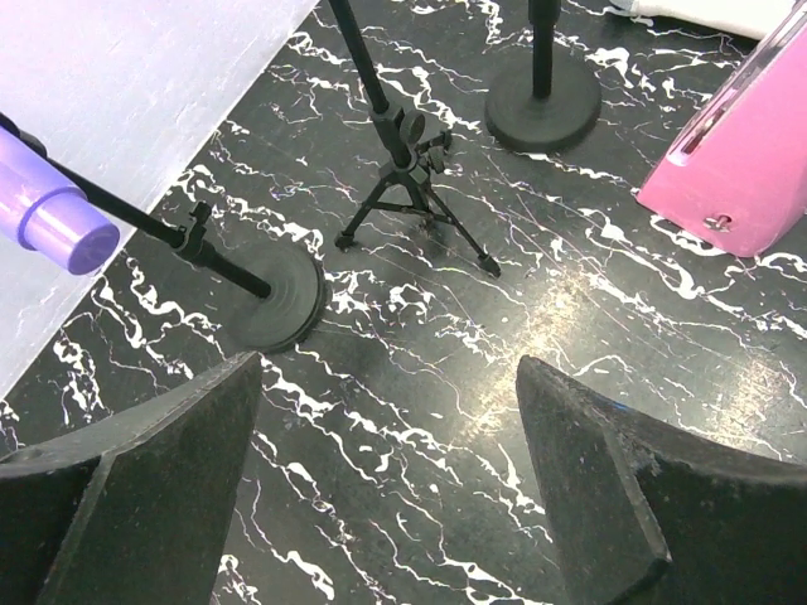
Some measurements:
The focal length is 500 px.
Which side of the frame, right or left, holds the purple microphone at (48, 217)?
Left

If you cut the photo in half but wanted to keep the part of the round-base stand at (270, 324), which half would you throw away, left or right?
Right

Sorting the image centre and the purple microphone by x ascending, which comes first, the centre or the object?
The object

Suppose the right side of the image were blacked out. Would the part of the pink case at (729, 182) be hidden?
Yes

